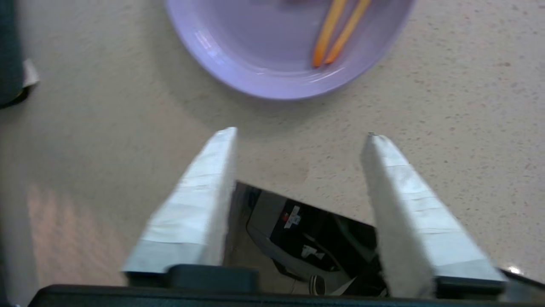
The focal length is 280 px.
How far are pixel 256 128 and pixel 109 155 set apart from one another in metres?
0.176

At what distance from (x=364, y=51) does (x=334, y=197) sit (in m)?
0.149

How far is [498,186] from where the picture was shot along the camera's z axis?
0.265 metres

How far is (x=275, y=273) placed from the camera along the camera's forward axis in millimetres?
1155

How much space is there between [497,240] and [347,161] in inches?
7.19

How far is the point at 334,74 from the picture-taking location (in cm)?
23.3

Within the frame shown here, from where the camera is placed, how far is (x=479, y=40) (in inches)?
8.82

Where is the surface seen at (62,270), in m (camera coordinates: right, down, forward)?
(-0.309, 0.171, 0.401)

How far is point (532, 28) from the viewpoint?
0.215m

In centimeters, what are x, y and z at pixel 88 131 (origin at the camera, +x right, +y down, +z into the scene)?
(-20.7, -2.6, 30.7)

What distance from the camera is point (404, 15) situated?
203mm

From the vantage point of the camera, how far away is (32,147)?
32.8cm

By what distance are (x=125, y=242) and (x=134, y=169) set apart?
0.115 m

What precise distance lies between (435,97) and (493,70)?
0.159ft

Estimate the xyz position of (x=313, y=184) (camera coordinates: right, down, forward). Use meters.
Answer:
(0.043, 0.032, 0.293)

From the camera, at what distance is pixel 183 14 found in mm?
233

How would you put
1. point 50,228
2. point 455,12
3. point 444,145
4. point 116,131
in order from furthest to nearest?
point 50,228 > point 116,131 > point 444,145 > point 455,12

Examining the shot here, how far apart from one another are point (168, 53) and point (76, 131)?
0.149 meters

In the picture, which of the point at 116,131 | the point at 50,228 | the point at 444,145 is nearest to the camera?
the point at 444,145

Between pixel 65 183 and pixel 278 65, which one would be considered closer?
pixel 278 65

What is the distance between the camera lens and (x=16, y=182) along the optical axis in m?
0.353

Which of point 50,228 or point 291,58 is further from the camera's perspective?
point 50,228

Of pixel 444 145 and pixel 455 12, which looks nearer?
pixel 455 12
